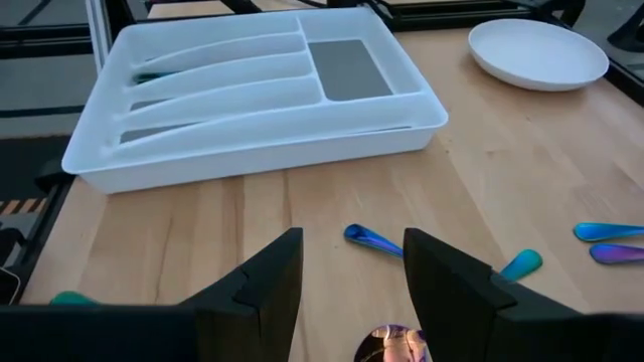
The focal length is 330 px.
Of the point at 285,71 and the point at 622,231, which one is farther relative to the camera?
the point at 285,71

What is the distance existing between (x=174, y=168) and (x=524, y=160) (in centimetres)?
38.1

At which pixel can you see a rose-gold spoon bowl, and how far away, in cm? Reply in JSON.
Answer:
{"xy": [395, 345], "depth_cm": 22.7}

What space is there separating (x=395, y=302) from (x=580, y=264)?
173mm

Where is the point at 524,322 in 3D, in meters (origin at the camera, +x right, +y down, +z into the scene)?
(0.033, 0.023, 0.053)

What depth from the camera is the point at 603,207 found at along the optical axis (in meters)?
0.328

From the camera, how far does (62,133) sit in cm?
166.3

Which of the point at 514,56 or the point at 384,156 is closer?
the point at 384,156

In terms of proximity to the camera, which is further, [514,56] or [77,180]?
[514,56]

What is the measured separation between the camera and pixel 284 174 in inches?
14.04

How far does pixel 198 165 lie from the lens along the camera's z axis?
0.320 metres

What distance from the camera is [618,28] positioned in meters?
2.389

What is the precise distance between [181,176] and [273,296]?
0.978 ft

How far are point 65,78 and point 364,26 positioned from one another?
2.242m

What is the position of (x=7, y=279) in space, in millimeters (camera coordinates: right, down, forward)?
(-249, 76, 254)

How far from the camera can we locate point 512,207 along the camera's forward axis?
32.8 cm

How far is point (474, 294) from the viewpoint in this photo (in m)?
0.065

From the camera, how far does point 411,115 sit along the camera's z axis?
380 millimetres
